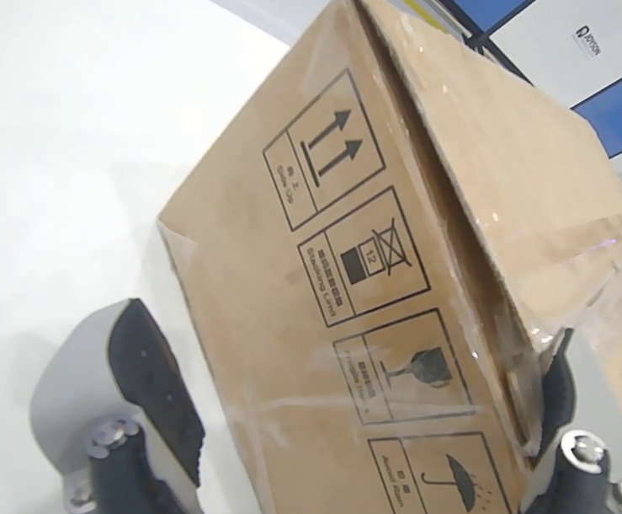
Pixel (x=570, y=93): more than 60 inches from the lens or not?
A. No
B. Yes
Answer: B
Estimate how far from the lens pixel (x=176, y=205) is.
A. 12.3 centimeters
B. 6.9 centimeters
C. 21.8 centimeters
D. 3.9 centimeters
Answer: C
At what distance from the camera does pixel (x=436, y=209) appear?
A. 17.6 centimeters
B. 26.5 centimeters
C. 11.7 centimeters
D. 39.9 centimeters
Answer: C
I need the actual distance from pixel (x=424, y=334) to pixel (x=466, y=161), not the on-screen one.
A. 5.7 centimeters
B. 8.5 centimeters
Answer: A
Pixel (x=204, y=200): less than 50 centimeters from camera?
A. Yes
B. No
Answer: A
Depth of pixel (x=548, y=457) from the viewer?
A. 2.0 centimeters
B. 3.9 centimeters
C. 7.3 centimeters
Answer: C
